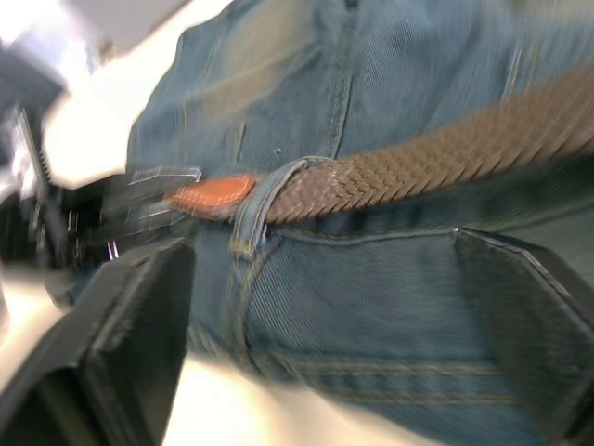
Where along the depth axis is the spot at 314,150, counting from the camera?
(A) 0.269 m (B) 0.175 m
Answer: B
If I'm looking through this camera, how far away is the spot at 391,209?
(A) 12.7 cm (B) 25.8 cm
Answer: A
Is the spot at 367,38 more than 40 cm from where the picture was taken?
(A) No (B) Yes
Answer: A
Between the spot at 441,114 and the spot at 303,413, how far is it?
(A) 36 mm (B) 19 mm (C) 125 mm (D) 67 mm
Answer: C
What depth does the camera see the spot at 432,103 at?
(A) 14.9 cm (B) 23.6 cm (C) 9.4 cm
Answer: A
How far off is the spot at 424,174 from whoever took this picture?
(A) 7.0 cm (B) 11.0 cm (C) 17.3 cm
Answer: B
